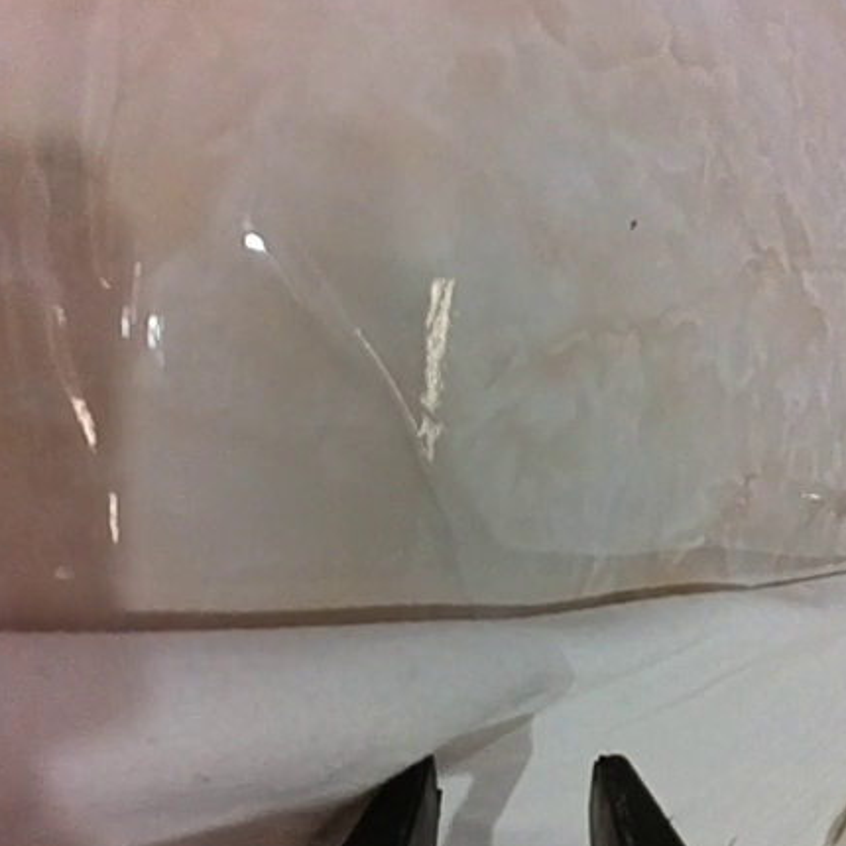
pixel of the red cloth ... no red cloth in view
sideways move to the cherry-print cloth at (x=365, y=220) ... not in the image
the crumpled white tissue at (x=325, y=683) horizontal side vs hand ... crumpled white tissue not visible
white cloth (x, y) ... (x=752, y=725)
